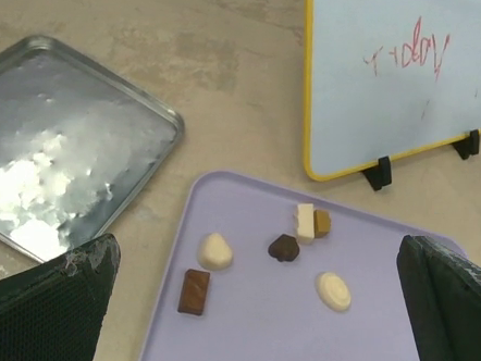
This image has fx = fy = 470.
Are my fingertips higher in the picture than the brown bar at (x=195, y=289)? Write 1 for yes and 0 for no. 1.
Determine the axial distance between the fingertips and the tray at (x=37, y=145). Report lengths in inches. 8.4 inches forward.
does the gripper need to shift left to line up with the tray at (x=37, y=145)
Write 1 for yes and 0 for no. 1
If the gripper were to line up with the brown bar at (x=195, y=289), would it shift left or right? Pretty sure it's left.
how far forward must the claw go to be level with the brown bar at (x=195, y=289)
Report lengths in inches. 4.1 inches forward.
